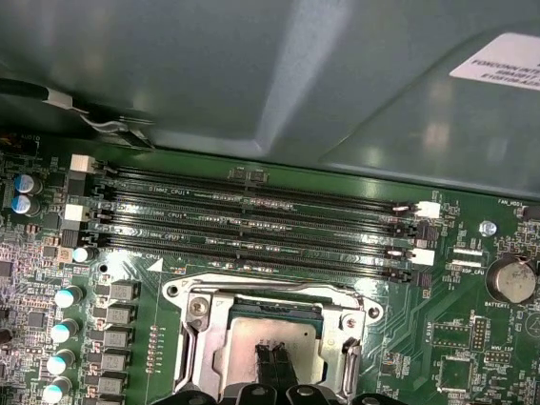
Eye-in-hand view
<question>Claim one: the cpu sits left of the coin battery @ (509, 281). Claim two: the cpu sits right of the coin battery @ (509, 281). Which claim is false, the first claim or the second claim?</question>
<answer>the second claim</answer>
<question>If this photo were mirrored by mistake, on which side of the cpu would the coin battery @ (509, 281) appear, left or right?</question>
<answer>left</answer>
